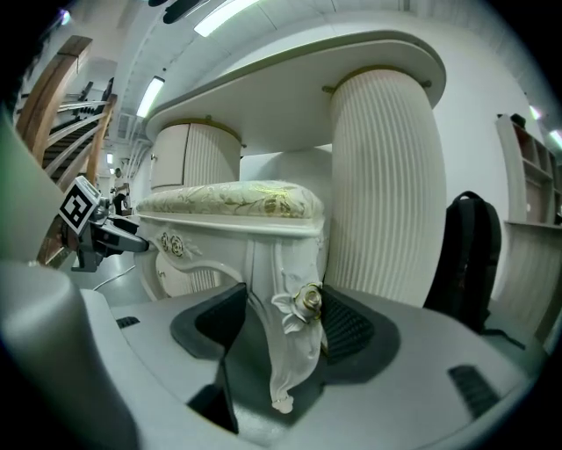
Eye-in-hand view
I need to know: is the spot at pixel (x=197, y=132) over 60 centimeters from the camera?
No
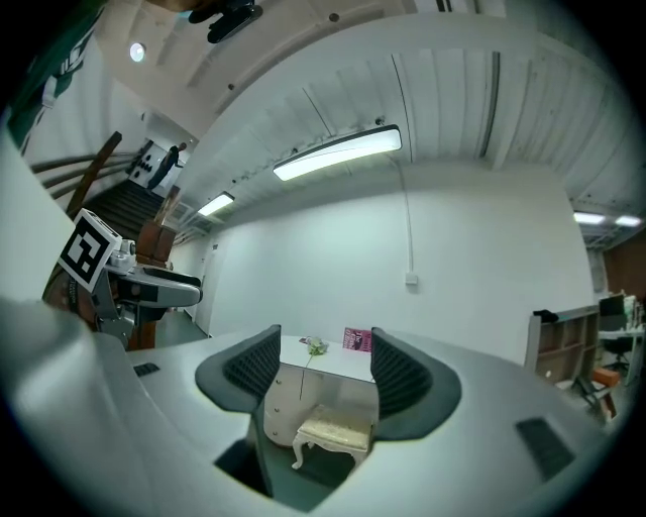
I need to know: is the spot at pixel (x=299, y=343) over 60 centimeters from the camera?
Yes
